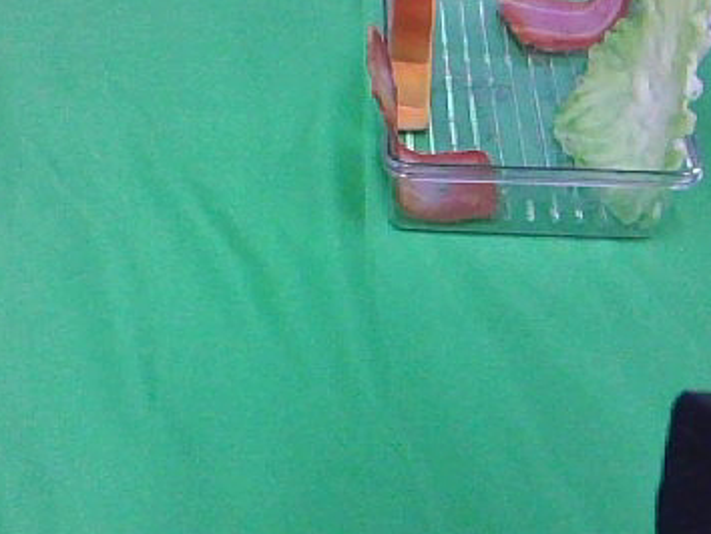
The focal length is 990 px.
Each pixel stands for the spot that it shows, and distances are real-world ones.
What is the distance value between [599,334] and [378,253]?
10.0cm

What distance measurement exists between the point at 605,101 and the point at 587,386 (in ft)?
0.513

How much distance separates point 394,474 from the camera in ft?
1.281

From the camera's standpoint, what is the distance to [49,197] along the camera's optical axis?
1.510 feet

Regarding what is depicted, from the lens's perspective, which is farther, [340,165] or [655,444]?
[340,165]

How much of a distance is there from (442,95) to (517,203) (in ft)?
0.281

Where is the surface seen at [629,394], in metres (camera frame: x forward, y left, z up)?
(0.420, -0.111, -0.051)

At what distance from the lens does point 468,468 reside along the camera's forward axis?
0.395 metres

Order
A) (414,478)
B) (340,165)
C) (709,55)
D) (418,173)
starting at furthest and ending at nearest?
1. (709,55)
2. (340,165)
3. (418,173)
4. (414,478)

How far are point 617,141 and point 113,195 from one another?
244 mm

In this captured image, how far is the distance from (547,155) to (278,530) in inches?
9.03

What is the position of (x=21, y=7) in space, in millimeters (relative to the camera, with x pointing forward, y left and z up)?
(539, 188, 146)

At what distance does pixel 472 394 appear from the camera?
0.414 m

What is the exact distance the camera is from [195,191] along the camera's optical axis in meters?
0.468

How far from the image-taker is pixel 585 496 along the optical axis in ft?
1.285

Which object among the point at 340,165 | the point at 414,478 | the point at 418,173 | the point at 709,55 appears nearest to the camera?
the point at 414,478

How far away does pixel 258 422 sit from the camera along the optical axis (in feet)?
1.310

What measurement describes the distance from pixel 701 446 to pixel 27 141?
0.424 metres

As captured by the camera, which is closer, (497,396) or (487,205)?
(497,396)

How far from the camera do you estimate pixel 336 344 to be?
0.423m

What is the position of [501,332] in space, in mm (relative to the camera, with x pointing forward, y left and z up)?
(433, -62, -28)

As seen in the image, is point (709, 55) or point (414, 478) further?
point (709, 55)

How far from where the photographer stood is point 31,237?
445mm
